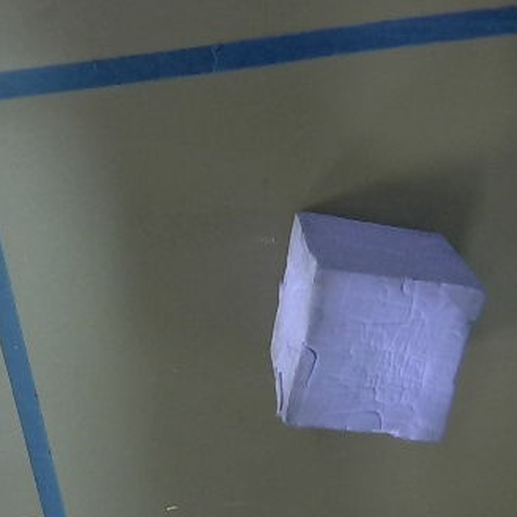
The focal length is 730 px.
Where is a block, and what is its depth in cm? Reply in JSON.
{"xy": [379, 309], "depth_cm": 24.2}
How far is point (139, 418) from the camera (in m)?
0.323
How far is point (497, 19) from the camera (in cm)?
26.9
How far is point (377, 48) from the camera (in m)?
0.271
